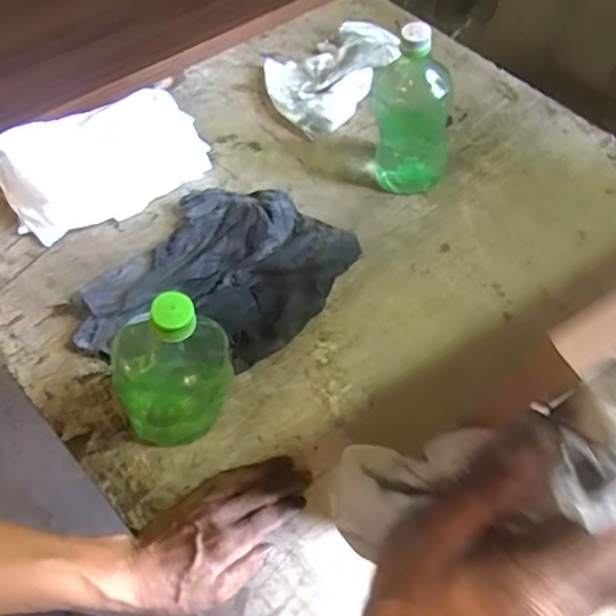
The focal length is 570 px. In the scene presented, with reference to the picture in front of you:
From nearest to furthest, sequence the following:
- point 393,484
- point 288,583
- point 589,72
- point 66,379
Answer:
point 393,484
point 288,583
point 66,379
point 589,72

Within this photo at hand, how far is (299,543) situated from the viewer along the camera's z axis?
0.499m

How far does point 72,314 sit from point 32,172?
0.651ft

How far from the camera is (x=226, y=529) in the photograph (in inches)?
17.69

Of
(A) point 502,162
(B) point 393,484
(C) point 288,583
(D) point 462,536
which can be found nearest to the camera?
(D) point 462,536

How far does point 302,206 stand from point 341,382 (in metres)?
0.231

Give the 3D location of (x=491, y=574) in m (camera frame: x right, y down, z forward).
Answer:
(0.072, 0.105, 0.225)

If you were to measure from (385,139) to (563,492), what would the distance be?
530mm

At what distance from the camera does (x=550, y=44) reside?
140.5 cm

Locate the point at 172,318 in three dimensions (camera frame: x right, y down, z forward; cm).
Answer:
(-9.2, 0.7, 38.9)

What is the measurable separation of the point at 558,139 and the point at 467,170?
0.495ft

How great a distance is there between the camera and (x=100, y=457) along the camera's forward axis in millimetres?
525

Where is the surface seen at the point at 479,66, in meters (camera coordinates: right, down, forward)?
(0.258, -0.365, 0.865)

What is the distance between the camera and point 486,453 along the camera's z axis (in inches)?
9.49

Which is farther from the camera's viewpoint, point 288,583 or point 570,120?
point 570,120

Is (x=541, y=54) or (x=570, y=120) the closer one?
(x=570, y=120)

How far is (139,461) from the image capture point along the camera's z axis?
1.727 ft

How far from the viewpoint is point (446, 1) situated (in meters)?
1.516

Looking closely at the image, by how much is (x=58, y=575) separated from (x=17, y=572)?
2.8cm

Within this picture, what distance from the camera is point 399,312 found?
0.626 metres

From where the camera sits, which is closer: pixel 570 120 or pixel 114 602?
pixel 114 602

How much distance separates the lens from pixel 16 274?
0.627 m

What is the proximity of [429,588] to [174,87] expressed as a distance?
0.750 metres
